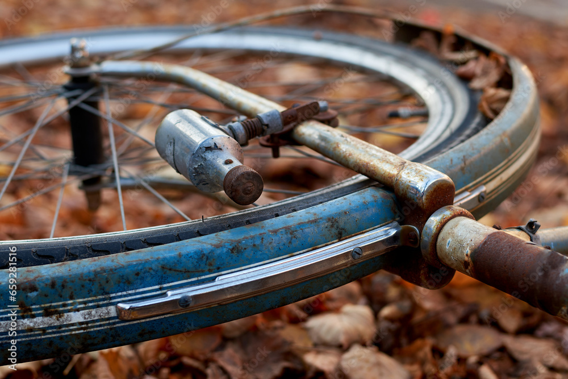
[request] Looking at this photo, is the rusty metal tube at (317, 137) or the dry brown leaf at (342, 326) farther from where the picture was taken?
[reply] The dry brown leaf.
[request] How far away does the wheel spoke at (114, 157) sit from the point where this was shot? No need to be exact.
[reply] Approximately 707 mm.
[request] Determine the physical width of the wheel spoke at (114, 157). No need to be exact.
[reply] Approximately 2 mm.
